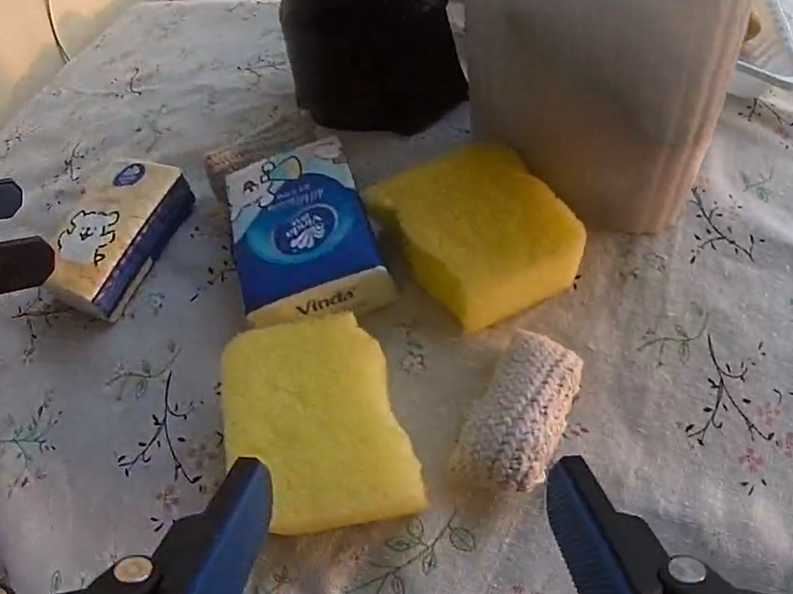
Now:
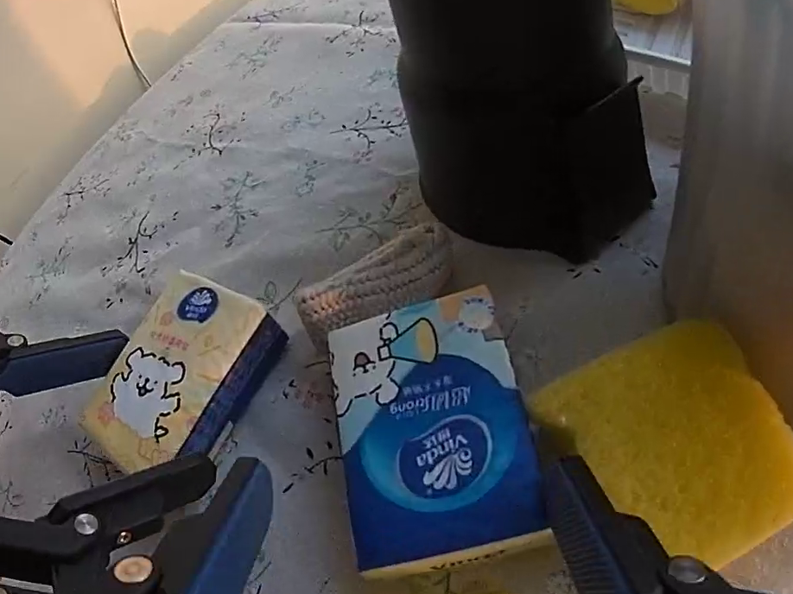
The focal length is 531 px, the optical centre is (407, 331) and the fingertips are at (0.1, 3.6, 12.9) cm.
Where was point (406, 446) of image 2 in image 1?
[278, 227]
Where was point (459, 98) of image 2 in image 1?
[320, 18]
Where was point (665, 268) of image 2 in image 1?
[472, 129]
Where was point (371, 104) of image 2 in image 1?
[261, 52]
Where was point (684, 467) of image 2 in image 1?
[475, 221]
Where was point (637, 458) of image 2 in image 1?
[440, 217]
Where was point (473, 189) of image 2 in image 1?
[331, 82]
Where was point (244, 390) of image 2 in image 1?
[163, 232]
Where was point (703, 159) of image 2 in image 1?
[481, 39]
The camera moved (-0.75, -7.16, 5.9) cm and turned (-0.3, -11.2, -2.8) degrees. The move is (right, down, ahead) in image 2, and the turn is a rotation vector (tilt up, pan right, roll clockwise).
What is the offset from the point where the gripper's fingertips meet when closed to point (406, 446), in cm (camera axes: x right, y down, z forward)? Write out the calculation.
In image 1: (278, 227)
Lens distortion: small
Without the rotation = (278, 227) rotated by (0.3, 11.2, 2.8) degrees = (389, 223)
Disparity in y = 223 - 446 = -223 px
Pixels from centre = 223 - 331 = -108 px
Depth = (focal length * move down - pixels from centre * move ahead) / disparity = (531 * (-7.16) - (-108) * 5.9) / (-223) = (-3801.96 - (-637.2)) / (-223) = -3164.76 / (-223) = 14.2 cm
Right of the camera = (x - centre x) * depth / focal length = (406 - 407) * 14.2 / 531 = 0.0 cm
Down from the camera = (y - centre y) * depth / focal length = (446 - 331) * 14.2 / 531 = 3.1 cm
From the fingertips = (right, down, depth) - fingertips = (0.0, 3.1, 14.2) - (0.1, 3.6, 12.9) = (-0.1, -0.5, 1.3) cm
Between the fingers? maybe
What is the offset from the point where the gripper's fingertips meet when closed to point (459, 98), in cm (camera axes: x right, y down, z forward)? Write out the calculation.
In image 1: (320, 18)
Lens distortion: too large to triangulate
Estimated depth ≈ 15.0 cm
Right of the camera ≈ 1.6 cm
Down from the camera ≈ -7.1 cm
From the fingertips = (right, down, depth) - fingertips = (1.6, -7.1, 15.0) - (0.1, 3.6, 12.9) = (1.5, -10.7, 2.1) cm
Between the fingers? no
